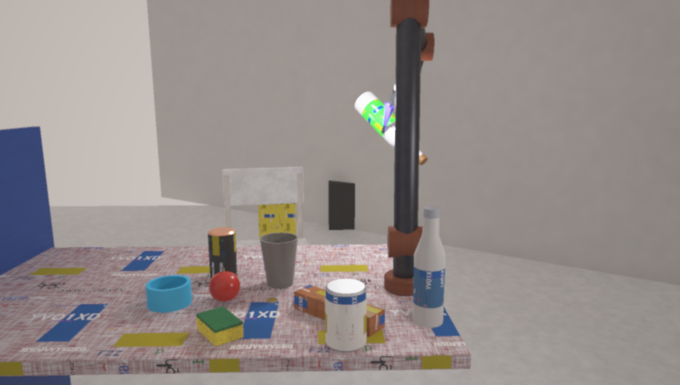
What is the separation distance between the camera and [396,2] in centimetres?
102.0

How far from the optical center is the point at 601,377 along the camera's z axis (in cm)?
211.5

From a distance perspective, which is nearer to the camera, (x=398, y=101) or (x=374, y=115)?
(x=398, y=101)

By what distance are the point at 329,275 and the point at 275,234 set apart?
0.568 feet

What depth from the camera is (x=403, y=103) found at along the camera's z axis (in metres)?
1.047

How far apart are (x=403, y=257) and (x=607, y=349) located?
183.4 cm

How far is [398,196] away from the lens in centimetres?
107.2

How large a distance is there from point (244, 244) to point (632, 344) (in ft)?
6.627

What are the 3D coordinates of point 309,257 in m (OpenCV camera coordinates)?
(-0.086, 0.182, 1.340)

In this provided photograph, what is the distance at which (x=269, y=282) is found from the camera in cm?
112.9

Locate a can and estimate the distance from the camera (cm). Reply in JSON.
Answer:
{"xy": [222, 250], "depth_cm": 114.4}

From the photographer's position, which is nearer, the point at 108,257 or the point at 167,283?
the point at 167,283

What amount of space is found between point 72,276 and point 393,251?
80.4 cm

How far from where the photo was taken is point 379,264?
4.223ft

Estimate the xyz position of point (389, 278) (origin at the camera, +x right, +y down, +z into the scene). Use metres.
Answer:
(0.112, 0.196, 1.092)

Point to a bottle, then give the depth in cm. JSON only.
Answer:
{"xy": [429, 273], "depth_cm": 91.0}

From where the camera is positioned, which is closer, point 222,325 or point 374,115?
point 222,325

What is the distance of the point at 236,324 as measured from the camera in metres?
0.877

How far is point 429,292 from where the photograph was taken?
0.917 metres
